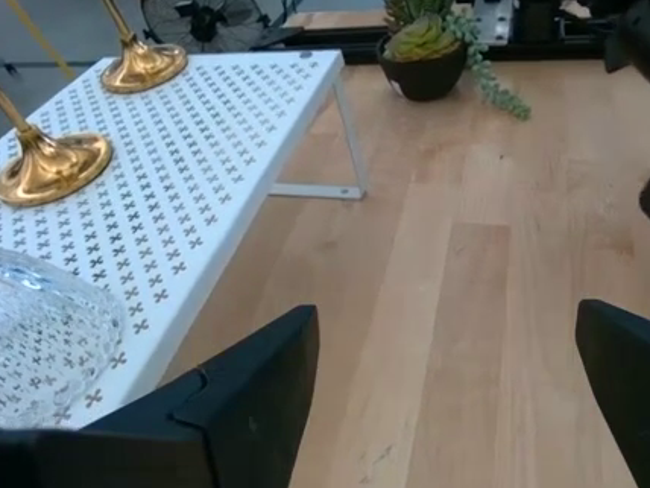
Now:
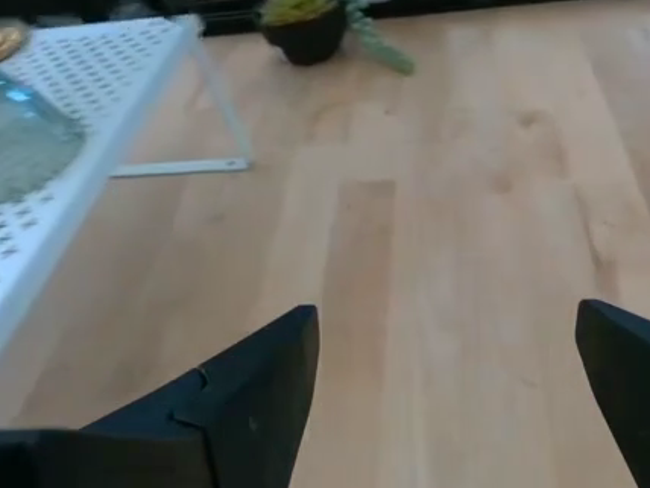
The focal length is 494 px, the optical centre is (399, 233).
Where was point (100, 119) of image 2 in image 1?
[255, 147]
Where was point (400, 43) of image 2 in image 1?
[516, 87]
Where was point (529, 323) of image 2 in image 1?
out of view
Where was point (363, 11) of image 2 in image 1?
[483, 54]
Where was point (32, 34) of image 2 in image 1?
[190, 59]
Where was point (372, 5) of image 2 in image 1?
[491, 48]
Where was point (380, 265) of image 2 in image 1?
[493, 313]
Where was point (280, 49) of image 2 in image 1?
[396, 83]
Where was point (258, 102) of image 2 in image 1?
[373, 134]
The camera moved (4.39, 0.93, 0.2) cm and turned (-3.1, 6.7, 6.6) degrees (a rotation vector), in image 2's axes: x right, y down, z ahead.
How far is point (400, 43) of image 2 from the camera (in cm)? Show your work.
Match in image 1: (516, 87)
Lens distortion: small
With the camera's turn undone = (516, 87) rotated by (3.1, -6.7, -6.6) degrees = (439, 51)
Shift in x = 439 - 400 = 39 px
Pixels from centre = 439 - 399 = 40 px
Depth = (focal length * move right - pixels from centre * move ahead) / shift = (494 * 4.39 - 40 * 0.2) / 39 = (2168.66 - 8) / 39 = 2160.66 / 39 = 55.4 cm
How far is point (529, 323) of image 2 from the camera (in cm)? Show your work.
Match in image 1: out of view, so can't triangulate
Depth by eye: about 31.1 cm
